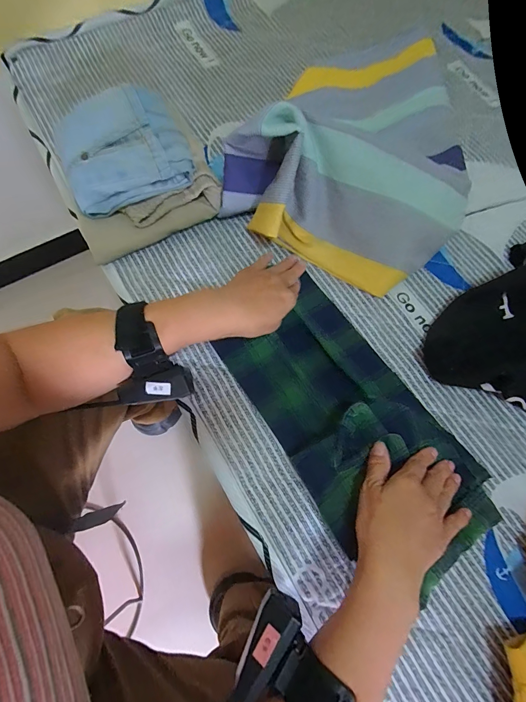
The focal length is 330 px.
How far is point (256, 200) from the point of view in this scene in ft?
1.429

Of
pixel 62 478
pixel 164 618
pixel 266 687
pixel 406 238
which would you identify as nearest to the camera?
pixel 266 687

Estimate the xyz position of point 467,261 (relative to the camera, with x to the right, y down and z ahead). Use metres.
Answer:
(0.290, -0.127, 0.466)

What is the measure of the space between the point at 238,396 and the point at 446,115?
559 mm

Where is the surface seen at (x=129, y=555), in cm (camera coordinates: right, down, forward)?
(-29.9, 45.7, 73.4)

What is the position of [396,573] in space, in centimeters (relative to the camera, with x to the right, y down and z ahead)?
(10.3, 17.0, 25.2)

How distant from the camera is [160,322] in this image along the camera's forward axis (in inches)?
12.04

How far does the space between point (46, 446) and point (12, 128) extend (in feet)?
1.822

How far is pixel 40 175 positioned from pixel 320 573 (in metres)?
0.835

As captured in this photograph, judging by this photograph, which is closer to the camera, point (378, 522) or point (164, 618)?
point (378, 522)

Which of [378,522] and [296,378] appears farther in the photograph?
[296,378]

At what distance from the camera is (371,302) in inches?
17.04

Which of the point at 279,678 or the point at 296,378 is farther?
the point at 296,378

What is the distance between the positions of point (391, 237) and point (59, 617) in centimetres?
49.8

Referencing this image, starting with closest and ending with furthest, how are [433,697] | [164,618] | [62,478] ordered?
[433,697]
[62,478]
[164,618]

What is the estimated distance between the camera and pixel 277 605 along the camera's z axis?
0.262 metres

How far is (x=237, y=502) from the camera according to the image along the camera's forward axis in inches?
13.75

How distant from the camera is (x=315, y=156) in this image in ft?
1.317

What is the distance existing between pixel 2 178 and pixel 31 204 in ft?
0.251

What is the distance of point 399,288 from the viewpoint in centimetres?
44.2

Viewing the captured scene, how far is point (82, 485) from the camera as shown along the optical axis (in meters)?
0.404

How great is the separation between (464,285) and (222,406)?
1.191ft

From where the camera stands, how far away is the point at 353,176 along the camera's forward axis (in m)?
0.411
